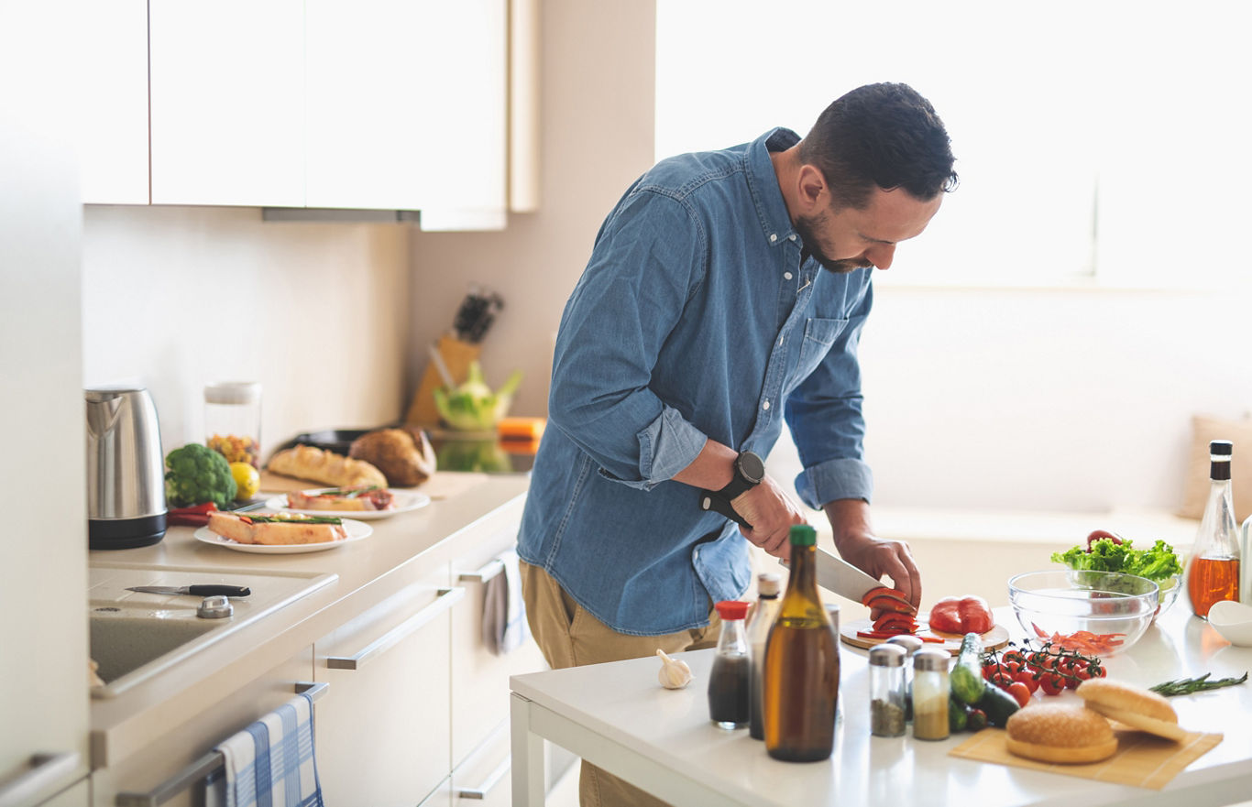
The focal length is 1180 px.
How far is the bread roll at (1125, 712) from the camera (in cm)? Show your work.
Edges: (1076, 691), (1178, 720)
Actual size ≈ 11.5 cm
Size in the image = √((1178 − 1076)² + (720 − 691)²) = 106 px
Distance from the camera = focal length × actual size ÷ size in the image = 1180 × 11.5 ÷ 106 = 128.0 cm
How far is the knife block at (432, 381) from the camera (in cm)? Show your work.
Edges: (462, 339), (423, 428)
Actual size ≈ 30.9 cm
Size in the image = √((462 − 423)² + (428 − 339)²) = 97 px
Distance from the camera = focal length × actual size ÷ size in the image = 1180 × 30.9 ÷ 97 = 375.9 cm
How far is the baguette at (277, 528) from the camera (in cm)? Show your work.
Edges: (208, 527), (345, 532)
Actual size ≈ 23.2 cm
Size in the image = √((345 − 208)² + (532 − 527)²) = 137 px
Distance from the camera = focal length × actual size ÷ size in the image = 1180 × 23.2 ÷ 137 = 199.8 cm
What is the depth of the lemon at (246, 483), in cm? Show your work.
Edges: (243, 462), (243, 501)
Actual size ≈ 7.8 cm
Size in the image = 501 − 462 = 39 px
Distance from the camera = focal length × actual size ÷ size in the image = 1180 × 7.8 ÷ 39 = 236.0 cm
